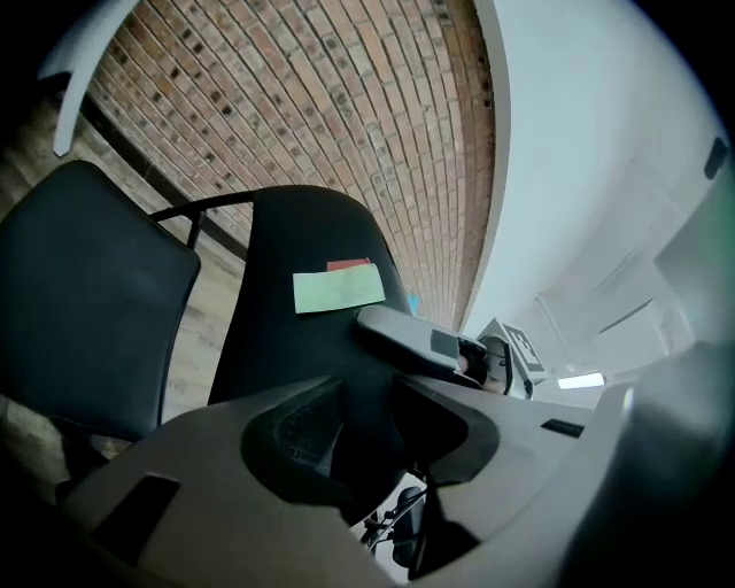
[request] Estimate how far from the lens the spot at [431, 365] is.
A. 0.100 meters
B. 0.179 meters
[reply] A
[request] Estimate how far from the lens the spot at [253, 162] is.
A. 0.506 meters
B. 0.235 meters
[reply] A
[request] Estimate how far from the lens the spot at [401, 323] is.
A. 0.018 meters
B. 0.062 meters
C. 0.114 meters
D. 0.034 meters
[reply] C
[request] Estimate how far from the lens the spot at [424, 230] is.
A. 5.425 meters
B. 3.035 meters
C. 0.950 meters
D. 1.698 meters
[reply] C
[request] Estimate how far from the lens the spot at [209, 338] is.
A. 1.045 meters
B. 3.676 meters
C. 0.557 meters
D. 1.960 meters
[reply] C
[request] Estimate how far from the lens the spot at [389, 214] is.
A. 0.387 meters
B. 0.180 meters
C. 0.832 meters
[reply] C
